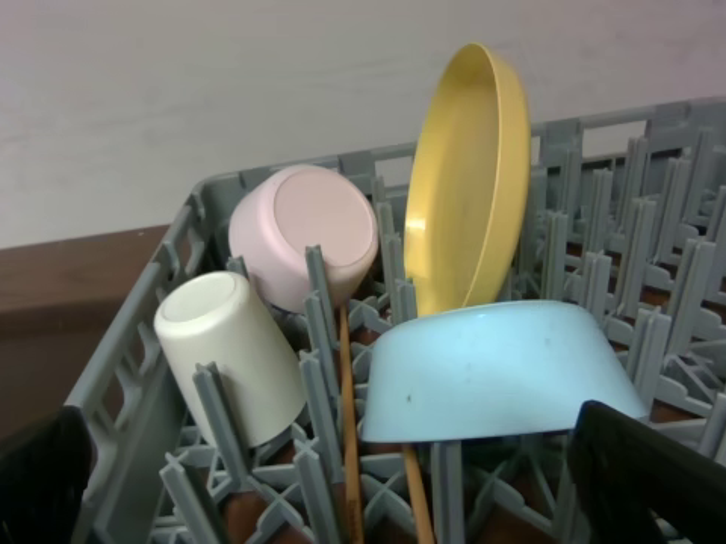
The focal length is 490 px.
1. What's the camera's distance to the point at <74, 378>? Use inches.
14.8in.
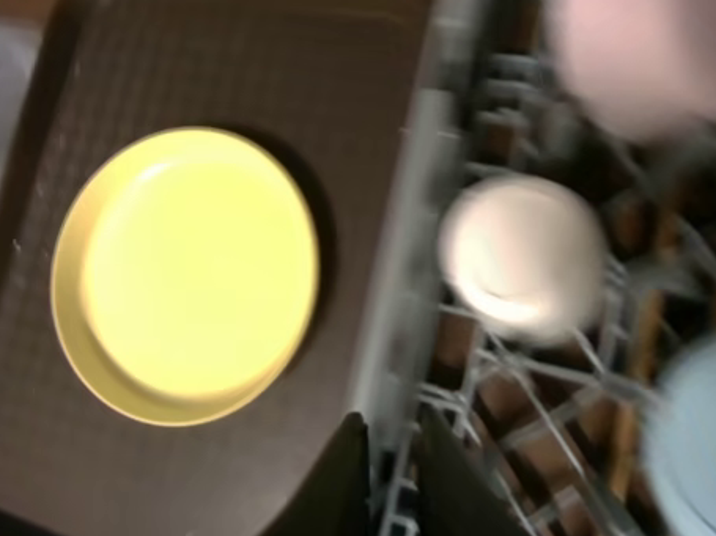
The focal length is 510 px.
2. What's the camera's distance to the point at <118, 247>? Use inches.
14.1in.
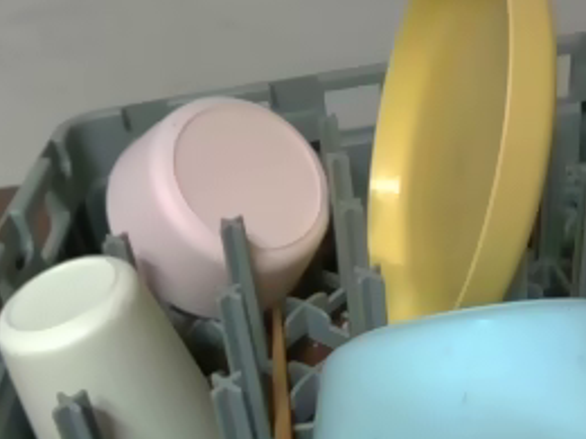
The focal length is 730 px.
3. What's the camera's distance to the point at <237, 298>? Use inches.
11.7in.
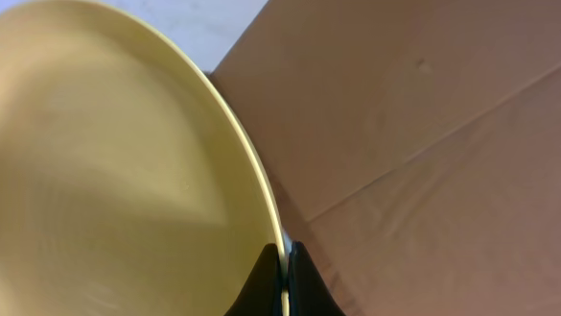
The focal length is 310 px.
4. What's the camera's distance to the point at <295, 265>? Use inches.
3.0in.
